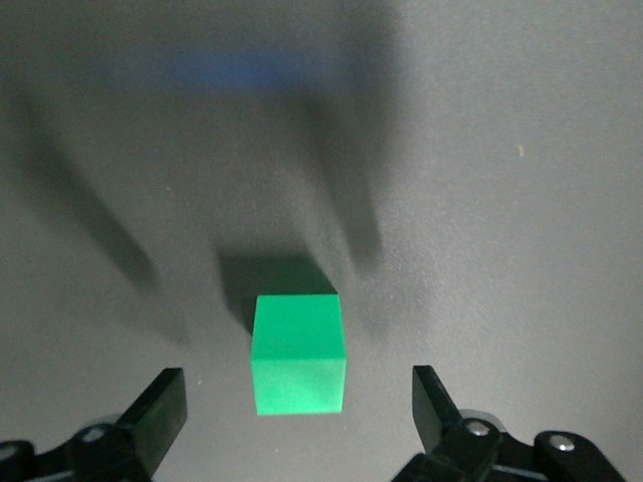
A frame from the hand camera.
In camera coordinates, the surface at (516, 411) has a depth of 23 centimetres.
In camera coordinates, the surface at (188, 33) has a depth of 10 centimetres.
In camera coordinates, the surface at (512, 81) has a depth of 12 centimetres.
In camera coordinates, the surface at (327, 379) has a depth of 15 centimetres.
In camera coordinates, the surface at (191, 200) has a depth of 13 centimetres.
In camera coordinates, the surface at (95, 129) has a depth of 12 centimetres.
